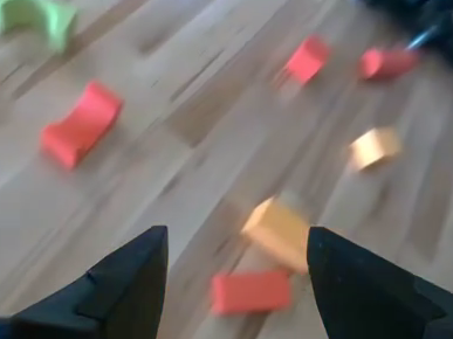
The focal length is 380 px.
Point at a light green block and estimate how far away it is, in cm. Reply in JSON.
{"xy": [21, 7], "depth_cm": 30.7}
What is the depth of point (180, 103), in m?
0.35
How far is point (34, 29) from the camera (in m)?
0.33
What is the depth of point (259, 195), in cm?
34.5
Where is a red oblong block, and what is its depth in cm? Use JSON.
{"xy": [249, 292], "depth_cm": 29.5}
